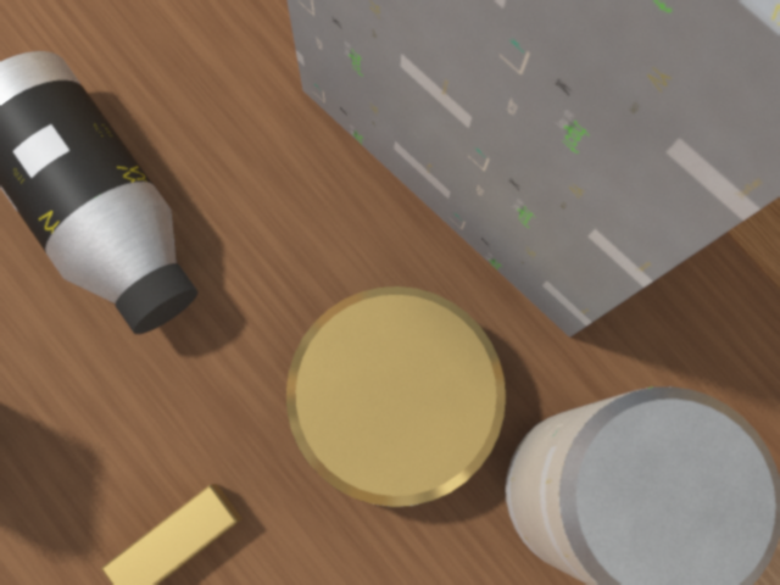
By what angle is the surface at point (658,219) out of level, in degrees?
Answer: About 90°
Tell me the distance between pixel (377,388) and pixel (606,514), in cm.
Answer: About 12 cm
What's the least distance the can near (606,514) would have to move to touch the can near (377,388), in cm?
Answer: About 1 cm
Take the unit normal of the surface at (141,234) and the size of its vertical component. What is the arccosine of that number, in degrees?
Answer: About 42°
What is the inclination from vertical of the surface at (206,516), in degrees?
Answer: About 90°
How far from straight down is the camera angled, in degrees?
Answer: About 11°
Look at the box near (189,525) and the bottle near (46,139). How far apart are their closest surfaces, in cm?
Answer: About 7 cm
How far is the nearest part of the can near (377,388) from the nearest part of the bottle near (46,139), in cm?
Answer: About 5 cm
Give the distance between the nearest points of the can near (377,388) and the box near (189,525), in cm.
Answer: About 4 cm
